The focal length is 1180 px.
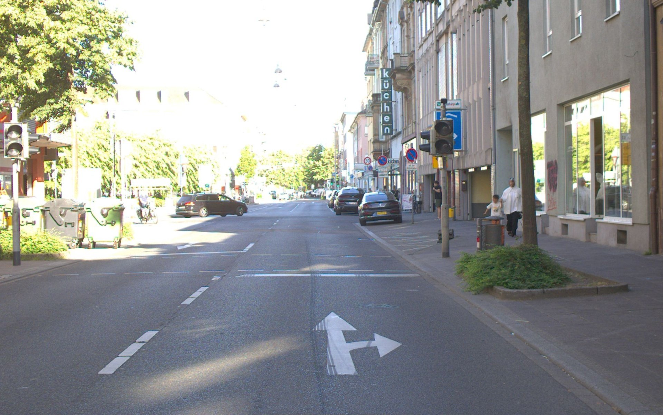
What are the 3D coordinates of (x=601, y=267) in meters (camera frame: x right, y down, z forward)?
(4.62, 1.09, 20.09)

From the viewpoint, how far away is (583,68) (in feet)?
90.2

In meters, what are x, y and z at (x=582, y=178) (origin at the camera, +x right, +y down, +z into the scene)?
(6.28, -0.60, 29.36)

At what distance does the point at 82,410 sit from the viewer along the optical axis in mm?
8057

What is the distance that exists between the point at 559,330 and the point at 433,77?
52808 mm

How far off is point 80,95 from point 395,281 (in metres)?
22.6

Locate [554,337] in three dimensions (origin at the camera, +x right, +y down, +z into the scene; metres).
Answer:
(2.25, 1.33, 11.84)

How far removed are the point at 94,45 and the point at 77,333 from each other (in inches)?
1155

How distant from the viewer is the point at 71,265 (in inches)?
1006

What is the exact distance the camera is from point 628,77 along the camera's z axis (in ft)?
76.8

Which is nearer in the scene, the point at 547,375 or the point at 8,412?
the point at 8,412

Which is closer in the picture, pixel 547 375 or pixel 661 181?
pixel 547 375

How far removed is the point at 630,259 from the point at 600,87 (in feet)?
19.7

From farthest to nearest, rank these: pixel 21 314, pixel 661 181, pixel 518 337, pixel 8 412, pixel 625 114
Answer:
pixel 625 114 > pixel 661 181 > pixel 21 314 > pixel 518 337 > pixel 8 412

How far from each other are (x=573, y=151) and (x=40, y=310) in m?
17.1

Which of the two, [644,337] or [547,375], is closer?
[547,375]

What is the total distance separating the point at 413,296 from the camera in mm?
16828

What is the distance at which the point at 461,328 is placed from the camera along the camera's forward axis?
12970mm

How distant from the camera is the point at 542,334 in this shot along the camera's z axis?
12196 millimetres

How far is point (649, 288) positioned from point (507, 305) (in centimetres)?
238

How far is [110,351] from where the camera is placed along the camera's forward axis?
36.3 feet

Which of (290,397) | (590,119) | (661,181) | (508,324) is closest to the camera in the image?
(290,397)

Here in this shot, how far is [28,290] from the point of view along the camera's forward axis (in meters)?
18.8
